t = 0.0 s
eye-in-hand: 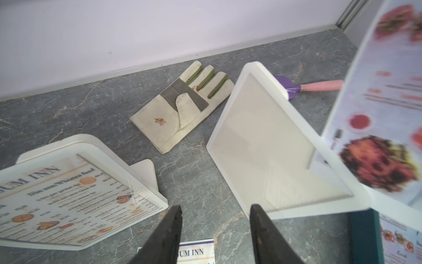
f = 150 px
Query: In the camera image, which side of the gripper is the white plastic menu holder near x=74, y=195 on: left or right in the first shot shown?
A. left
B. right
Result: A
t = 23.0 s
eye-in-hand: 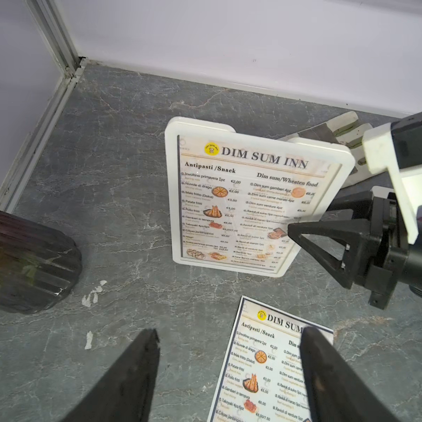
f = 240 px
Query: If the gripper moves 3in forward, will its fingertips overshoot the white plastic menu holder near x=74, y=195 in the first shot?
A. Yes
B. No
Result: A
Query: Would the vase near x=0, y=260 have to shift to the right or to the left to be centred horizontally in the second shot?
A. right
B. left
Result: A
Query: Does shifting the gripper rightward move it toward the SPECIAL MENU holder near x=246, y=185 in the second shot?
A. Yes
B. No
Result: A
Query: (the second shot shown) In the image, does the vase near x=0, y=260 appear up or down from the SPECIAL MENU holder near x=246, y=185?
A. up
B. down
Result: B
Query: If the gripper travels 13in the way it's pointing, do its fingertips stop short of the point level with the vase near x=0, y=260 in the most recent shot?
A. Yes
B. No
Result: B
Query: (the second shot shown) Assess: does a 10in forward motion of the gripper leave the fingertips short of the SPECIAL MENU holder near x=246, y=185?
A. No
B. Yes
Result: A
